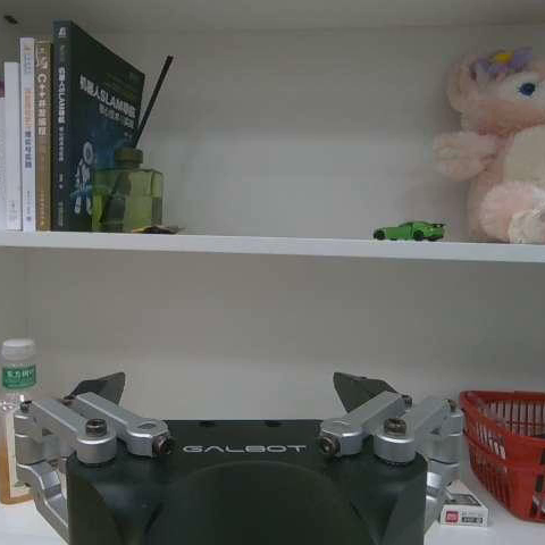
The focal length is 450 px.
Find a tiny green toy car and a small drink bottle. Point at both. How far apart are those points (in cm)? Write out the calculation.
Tiny green toy car: at (410, 233), depth ≈ 52.8 cm
Small drink bottle: at (18, 379), depth ≈ 56.2 cm
Gap across the image ≈ 51.2 cm
Depth gap = 56.2 − 52.8 = 3.4 cm
Total distance = √(gap across the image² + depth gap²) = √(51.2² + 3.4²) = 51.3 cm
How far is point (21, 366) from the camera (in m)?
0.56
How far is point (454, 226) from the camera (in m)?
0.69
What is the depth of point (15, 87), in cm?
55.4
